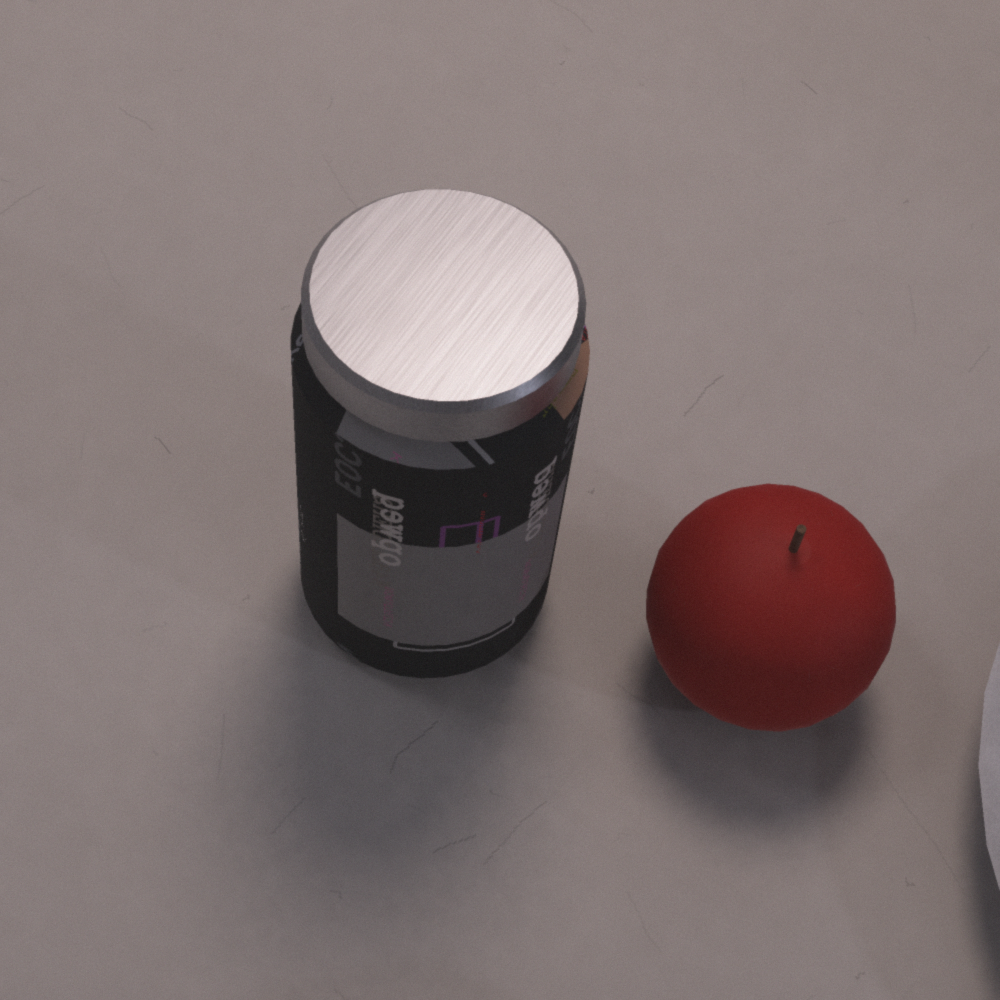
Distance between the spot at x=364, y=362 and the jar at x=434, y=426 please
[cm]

2.1

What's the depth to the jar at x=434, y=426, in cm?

40.4

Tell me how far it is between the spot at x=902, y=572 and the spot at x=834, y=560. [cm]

7.8

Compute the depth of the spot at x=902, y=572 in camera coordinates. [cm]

53.9

